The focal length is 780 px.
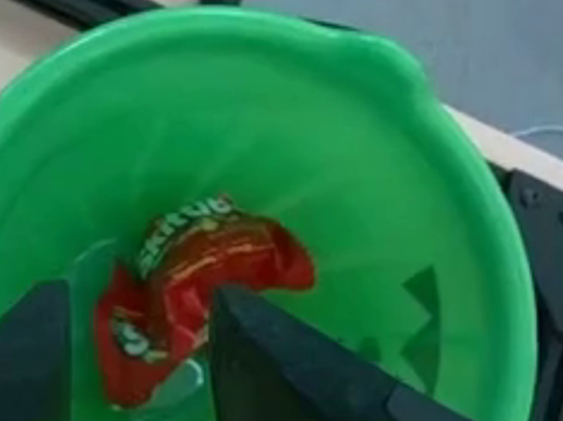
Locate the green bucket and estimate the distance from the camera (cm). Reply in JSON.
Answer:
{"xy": [449, 307], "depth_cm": 25.5}

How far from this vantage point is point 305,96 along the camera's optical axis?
0.805 feet

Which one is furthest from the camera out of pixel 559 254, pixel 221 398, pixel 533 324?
pixel 559 254

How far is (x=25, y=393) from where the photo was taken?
0.229ft

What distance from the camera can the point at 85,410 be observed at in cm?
30.0

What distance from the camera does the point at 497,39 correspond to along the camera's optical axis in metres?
1.46

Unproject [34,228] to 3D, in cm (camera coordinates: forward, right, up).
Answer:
(25.8, -8.4, -0.6)

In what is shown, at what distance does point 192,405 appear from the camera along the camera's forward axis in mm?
323

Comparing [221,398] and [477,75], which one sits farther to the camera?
[477,75]

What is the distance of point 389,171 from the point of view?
256 mm

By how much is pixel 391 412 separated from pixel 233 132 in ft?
0.68

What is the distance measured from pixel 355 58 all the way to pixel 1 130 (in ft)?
0.33

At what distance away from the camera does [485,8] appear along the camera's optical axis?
4.792ft

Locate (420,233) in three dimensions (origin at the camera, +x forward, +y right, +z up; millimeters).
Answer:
(259, 41, -7)

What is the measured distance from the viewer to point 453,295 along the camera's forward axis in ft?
0.83

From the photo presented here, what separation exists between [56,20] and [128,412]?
0.17 meters

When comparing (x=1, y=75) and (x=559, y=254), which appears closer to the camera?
(x=1, y=75)
